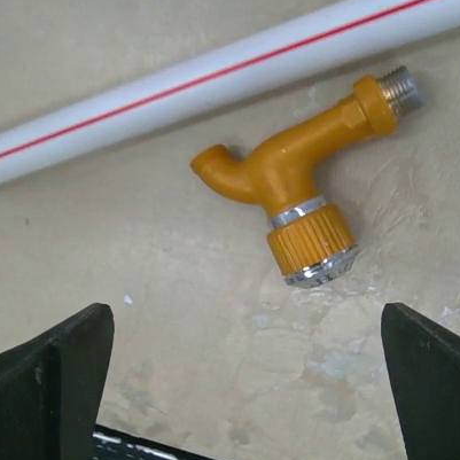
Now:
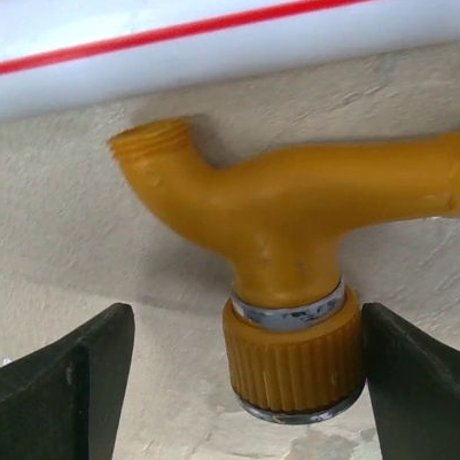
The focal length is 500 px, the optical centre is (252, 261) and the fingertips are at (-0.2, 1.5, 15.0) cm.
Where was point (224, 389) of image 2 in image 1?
[255, 310]
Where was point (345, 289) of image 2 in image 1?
[324, 197]
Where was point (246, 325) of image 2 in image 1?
[274, 231]
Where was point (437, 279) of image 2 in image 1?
[371, 214]
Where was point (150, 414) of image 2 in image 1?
[210, 335]
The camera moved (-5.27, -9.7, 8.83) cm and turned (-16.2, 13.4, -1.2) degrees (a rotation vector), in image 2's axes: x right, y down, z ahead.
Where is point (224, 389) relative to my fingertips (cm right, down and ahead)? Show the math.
Match in image 1: (255, 310)
Lens distortion: small
Without the rotation = (255, 310) rotated by (16.2, -13.4, 1.2) degrees = (135, 165)
Shift in y = 165 - 389 = -224 px
Pixels from centre = 165 - 261 = -96 px
Depth = (focal length * move down - pixels from centre * move ahead) / shift = (500 * (-9.7) - (-96) * 8.83) / (-224) = (-4850 - (-847.68)) / (-224) = -4002.32 / (-224) = 17.9 cm
Right of the camera = (x - centre x) * depth / focal length = (224 - 252) * 17.9 / 500 = -1.0 cm
Down from the camera = (y - centre y) * depth / focal length = (389 - 261) * 17.9 / 500 = 4.6 cm
Offset = (right, down, depth) - fingertips = (-1.0, 4.6, 17.9) - (-0.2, 1.5, 15.0) = (-0.8, 3.1, 2.9) cm
Between the fingers? no
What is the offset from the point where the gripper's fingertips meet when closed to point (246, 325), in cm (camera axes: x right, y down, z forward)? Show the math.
Match in image 1: (274, 231)
Lens distortion: small
Without the rotation = (274, 231) rotated by (16.2, -13.4, 1.2) degrees = (155, 79)
Shift in y = 79 - 325 = -246 px
Pixels from centre = 79 - 261 = -182 px
Depth = (focal length * move down - pixels from centre * move ahead) / shift = (500 * (-9.7) - (-182) * 8.83) / (-246) = (-4850 - (-1607.06)) / (-246) = -3242.94 / (-246) = 13.2 cm
Right of the camera = (x - centre x) * depth / focal length = (246 - 252) * 13.2 / 500 = -0.2 cm
Down from the camera = (y - centre y) * depth / focal length = (325 - 261) * 13.2 / 500 = 1.7 cm
Offset = (right, down, depth) - fingertips = (-0.2, 1.7, 13.2) - (-0.2, 1.5, 15.0) = (0.0, 0.2, -1.8) cm
Between the fingers? maybe
